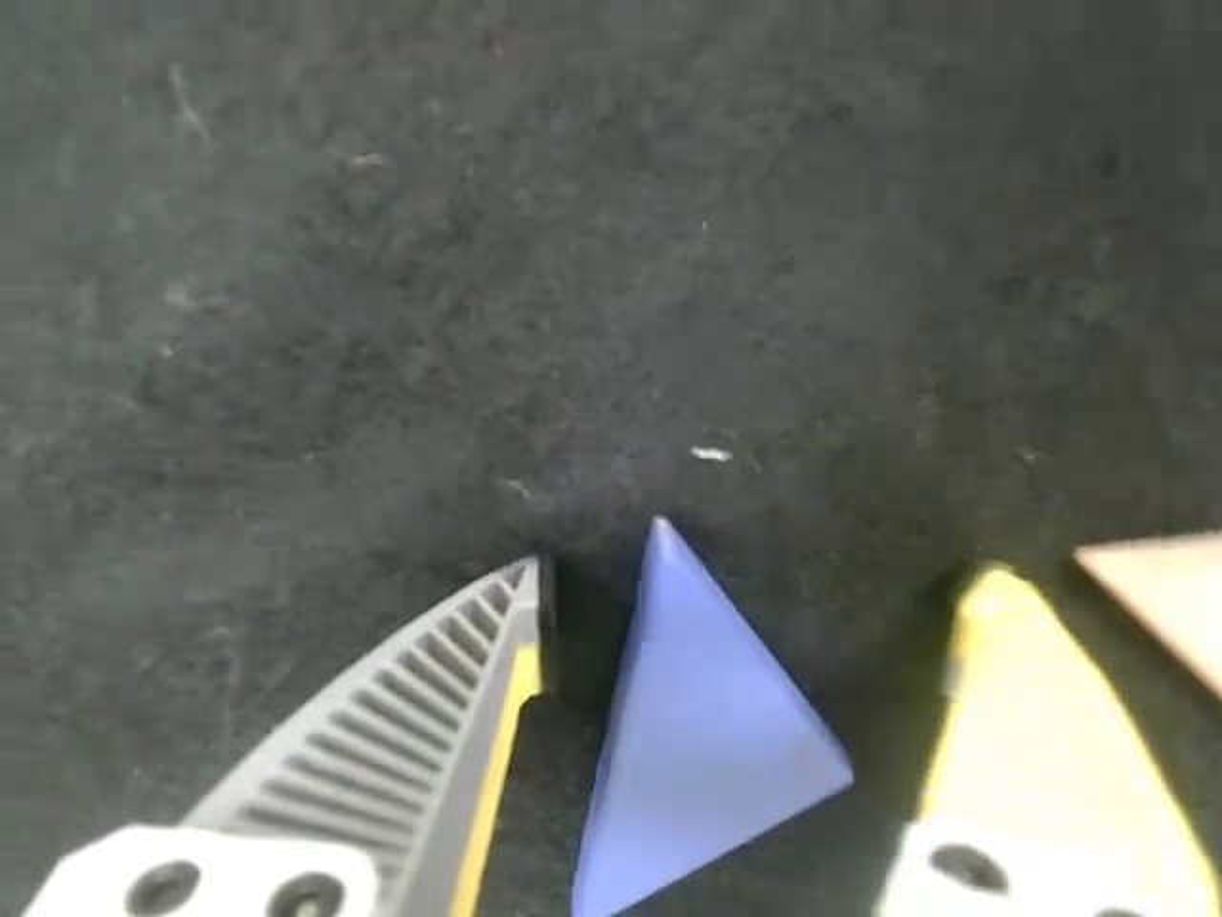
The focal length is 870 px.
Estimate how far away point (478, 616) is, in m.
0.106
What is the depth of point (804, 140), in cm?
9.0
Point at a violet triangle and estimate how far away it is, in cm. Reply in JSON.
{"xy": [699, 738], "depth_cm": 11.8}
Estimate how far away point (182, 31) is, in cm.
8.4
